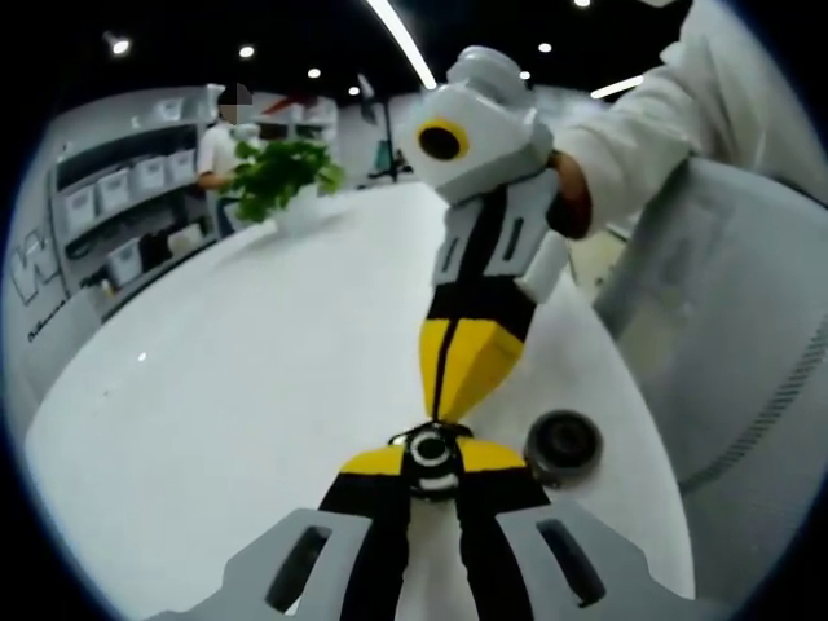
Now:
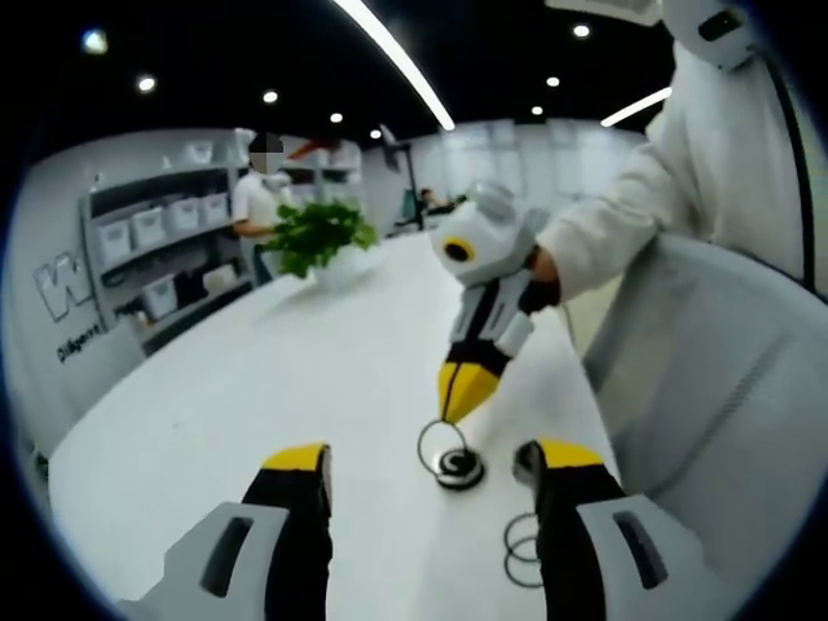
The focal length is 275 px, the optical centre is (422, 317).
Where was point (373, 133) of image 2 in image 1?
[351, 90]
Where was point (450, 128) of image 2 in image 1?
[432, 87]
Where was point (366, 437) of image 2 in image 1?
[304, 409]
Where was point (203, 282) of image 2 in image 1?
[168, 243]
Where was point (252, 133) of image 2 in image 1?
[224, 87]
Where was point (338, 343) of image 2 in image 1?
[287, 287]
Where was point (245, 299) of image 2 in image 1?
[204, 253]
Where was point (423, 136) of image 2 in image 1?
[404, 94]
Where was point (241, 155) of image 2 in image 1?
[211, 110]
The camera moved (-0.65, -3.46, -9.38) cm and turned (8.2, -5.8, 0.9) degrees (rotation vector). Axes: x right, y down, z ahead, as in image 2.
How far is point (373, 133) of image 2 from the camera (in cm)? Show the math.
Match in image 1: (351, 90)
Lens distortion: too large to triangulate
Depth ≈ 441.6 cm
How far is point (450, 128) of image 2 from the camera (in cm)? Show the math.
Match in image 1: (432, 87)
Lens distortion: too large to triangulate
Depth ≈ 438.9 cm
